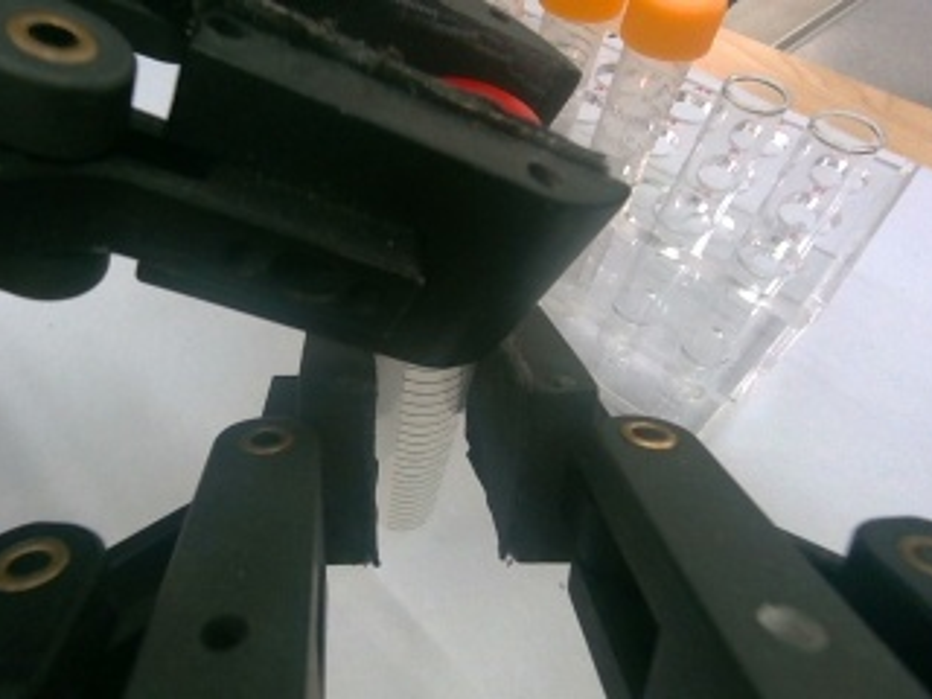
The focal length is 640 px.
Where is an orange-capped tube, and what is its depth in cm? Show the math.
Location: (674, 39)
Edge pixels: (621, 30), (717, 30)
Size in the image = 717 - 621 = 96 px
Physical size ≈ 2.0 cm
Distance from the camera = focal length * physical size / size in the image = 640 * 2.0 / 96 = 13.3 cm
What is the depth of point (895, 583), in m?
0.06
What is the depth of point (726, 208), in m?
0.17
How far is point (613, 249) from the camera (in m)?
0.18
